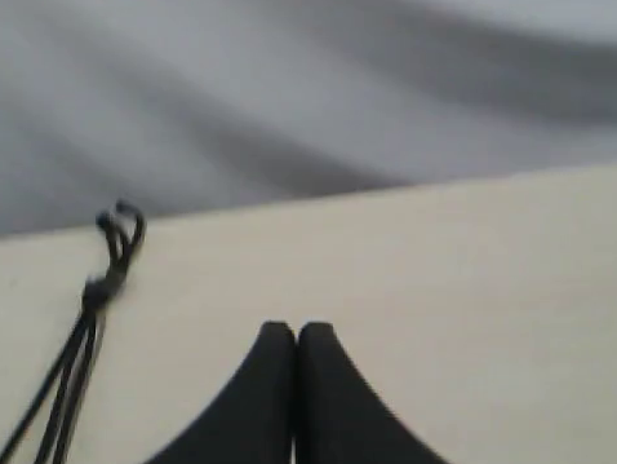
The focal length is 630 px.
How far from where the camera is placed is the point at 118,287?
585 millimetres

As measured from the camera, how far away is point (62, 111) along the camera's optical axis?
2.277 feet

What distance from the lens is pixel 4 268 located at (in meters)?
0.639

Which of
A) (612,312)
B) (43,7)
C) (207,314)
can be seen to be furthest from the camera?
(43,7)

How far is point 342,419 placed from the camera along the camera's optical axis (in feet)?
0.272

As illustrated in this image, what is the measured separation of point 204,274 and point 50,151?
11.31 inches

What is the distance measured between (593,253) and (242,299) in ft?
0.939

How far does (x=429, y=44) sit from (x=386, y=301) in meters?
0.290

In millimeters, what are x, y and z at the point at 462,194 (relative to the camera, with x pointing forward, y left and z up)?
(602, -144, 35)

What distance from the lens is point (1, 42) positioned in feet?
2.090

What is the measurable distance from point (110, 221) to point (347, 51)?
30.1 centimetres

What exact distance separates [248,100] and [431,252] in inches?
10.78

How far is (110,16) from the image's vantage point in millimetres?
622

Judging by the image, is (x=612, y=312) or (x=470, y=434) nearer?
(x=470, y=434)

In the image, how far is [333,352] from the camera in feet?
0.341

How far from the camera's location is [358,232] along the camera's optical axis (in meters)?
0.586

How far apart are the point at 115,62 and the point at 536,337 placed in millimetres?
481

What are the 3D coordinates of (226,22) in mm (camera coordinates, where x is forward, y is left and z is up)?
(630, 82, 210)

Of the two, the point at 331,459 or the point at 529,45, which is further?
the point at 529,45

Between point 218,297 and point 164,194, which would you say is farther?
point 164,194

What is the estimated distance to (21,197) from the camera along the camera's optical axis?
774mm

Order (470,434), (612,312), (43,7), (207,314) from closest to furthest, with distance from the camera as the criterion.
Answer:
(470,434) → (612,312) → (207,314) → (43,7)

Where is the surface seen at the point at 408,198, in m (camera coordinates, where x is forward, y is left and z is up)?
(0.612, -0.095, 0.032)
